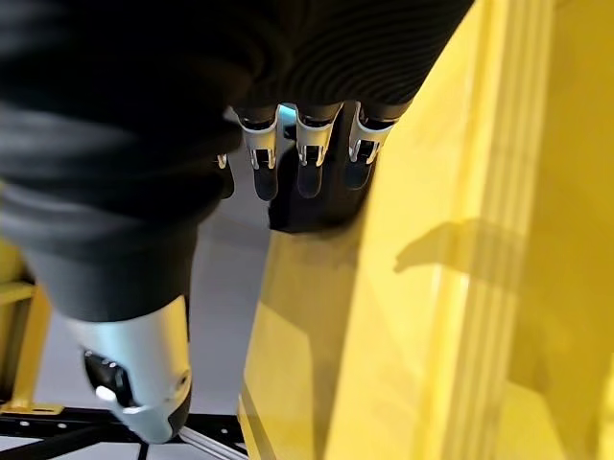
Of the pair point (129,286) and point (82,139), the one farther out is point (129,286).
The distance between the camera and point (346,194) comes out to 0.353 metres.
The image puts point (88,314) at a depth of 0.071 metres.
